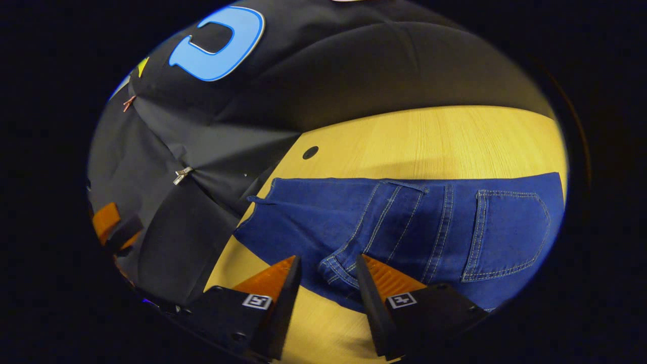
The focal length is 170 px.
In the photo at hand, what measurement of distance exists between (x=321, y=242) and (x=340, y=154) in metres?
0.207

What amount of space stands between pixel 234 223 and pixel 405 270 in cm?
75.4

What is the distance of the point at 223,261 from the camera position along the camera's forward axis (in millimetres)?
354

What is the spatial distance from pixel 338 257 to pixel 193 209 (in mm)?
727

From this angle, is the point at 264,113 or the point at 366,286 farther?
the point at 264,113

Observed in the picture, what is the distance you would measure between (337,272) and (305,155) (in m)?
0.337

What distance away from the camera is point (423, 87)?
0.221 meters

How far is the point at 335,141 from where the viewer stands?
1.238 ft

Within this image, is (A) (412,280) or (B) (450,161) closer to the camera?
(A) (412,280)

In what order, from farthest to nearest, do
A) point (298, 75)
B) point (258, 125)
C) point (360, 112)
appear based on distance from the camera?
point (258, 125) > point (360, 112) > point (298, 75)

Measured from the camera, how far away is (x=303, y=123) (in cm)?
45.9

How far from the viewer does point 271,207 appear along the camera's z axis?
335 millimetres

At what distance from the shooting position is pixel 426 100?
0.254 m

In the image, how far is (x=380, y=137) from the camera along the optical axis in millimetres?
298

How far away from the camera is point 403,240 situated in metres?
0.153

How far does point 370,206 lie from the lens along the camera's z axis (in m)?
0.207

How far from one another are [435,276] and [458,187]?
0.119 m

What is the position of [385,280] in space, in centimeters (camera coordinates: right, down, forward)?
(4.3, 7.5, 9.0)

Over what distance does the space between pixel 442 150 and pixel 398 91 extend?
0.179 metres

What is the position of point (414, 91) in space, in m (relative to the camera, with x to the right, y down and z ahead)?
(0.187, -0.222, 0.244)

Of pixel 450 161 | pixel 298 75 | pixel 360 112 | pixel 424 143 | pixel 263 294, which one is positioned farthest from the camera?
pixel 360 112

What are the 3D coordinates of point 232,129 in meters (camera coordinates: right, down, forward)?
(-0.340, -0.237, 0.496)

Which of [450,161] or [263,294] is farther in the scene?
[450,161]
